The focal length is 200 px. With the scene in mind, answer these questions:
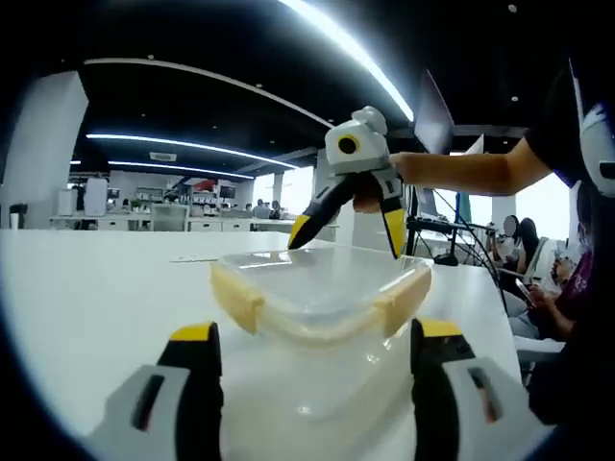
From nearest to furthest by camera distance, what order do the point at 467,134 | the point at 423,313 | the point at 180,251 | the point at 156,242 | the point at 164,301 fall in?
the point at 164,301
the point at 423,313
the point at 180,251
the point at 156,242
the point at 467,134

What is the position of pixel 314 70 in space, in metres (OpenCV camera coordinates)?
(0.045, -2.125, 2.091)

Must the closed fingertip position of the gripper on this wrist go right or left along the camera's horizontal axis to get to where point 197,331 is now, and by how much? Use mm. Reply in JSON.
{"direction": "left", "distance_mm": 54}

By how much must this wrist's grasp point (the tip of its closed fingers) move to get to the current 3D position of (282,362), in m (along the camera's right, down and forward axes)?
(-0.021, 0.059, 0.015)

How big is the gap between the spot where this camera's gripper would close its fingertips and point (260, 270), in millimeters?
84

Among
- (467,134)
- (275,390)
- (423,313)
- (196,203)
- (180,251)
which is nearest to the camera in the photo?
(275,390)

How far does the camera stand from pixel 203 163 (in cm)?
539.6

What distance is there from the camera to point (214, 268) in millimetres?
130

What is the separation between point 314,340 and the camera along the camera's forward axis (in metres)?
0.074

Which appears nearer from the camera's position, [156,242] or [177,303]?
[177,303]

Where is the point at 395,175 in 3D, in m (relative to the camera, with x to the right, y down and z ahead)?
(0.106, -0.069, 0.235)

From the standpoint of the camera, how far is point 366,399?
0.322 ft

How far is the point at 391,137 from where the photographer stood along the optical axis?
3.955 metres

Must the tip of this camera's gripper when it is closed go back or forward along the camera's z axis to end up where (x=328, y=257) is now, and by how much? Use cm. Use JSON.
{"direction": "forward", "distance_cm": 13.3}

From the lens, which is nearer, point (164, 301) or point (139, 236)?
point (164, 301)

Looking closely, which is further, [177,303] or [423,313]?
[423,313]

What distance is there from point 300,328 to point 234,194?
5935 millimetres

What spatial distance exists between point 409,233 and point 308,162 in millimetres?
4884

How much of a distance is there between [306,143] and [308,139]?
0.707 ft

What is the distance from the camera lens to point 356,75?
213.6 cm

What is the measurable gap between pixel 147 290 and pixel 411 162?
440mm

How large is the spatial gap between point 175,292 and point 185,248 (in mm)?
350

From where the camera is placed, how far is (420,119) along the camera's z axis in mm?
628

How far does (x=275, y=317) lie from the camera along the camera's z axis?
3.31 inches

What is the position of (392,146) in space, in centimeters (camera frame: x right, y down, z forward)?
(199.3, -204.3, 439.2)

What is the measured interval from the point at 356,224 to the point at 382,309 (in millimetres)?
5376

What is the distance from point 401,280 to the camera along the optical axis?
128 mm
